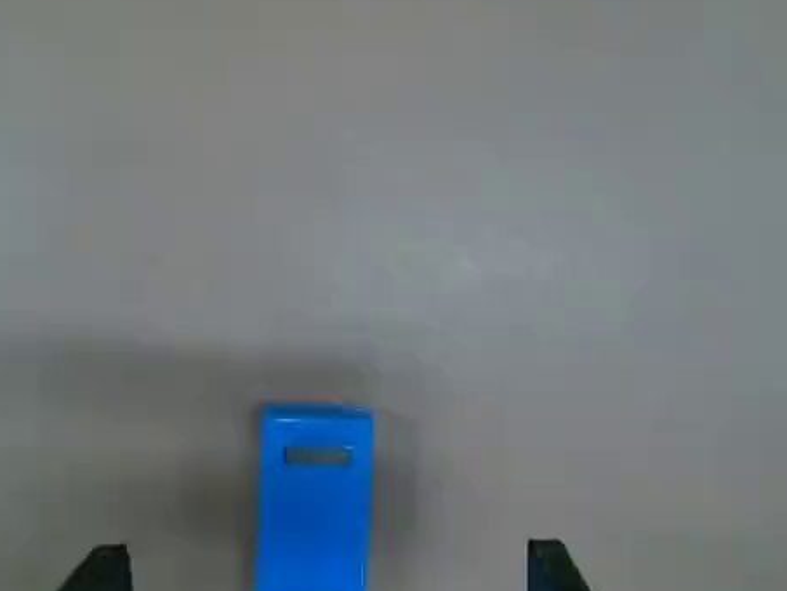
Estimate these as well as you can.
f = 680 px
Operator: How far does the TCP still need to travel forward to reach the level of the eraser, in inches?
Robot: 5.9 inches
Operator: Determine whether the gripper is lined up with the eraser to a tolerance of 1 inch.
Robot: no
